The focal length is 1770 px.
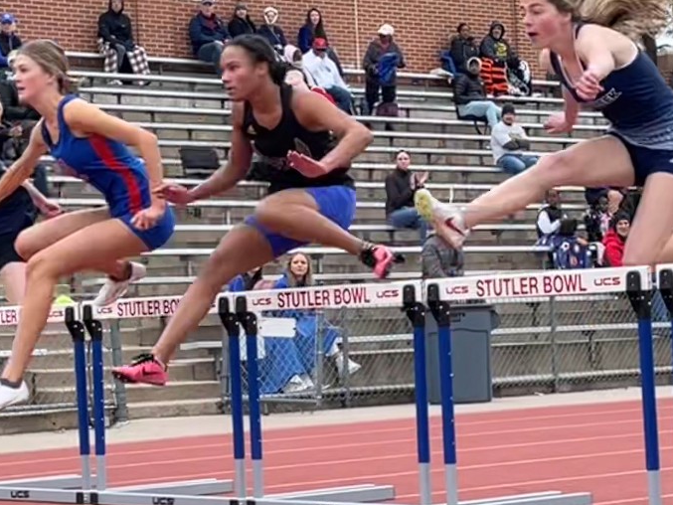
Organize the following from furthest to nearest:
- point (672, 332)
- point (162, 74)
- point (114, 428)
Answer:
point (162, 74), point (114, 428), point (672, 332)

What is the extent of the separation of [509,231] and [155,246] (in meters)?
13.7

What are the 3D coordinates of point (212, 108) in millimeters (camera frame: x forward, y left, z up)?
(22820, 1587, 1840)

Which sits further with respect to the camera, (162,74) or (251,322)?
(162,74)

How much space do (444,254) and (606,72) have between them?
9.43 meters

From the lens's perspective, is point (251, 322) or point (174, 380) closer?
point (251, 322)

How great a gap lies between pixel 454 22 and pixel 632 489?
65.6 feet

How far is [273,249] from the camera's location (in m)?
8.22

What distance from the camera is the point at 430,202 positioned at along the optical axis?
782 cm

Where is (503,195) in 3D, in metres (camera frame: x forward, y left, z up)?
(7.72, -0.73, 0.25)

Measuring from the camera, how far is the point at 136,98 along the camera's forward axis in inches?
882

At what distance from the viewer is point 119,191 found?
27.6 feet

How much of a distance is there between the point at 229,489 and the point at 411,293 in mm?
2452

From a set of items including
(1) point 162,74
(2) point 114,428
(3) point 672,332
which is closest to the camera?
(3) point 672,332

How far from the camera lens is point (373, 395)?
18.1 m

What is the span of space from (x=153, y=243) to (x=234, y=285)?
273 inches

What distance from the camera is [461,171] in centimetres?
2256

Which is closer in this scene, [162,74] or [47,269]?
[47,269]

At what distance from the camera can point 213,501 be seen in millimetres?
9473

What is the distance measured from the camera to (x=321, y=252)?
19543 millimetres

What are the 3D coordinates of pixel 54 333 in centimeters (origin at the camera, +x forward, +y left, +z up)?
(1655, 261, -75)

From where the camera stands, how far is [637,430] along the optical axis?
13833 millimetres

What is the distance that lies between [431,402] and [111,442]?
405cm
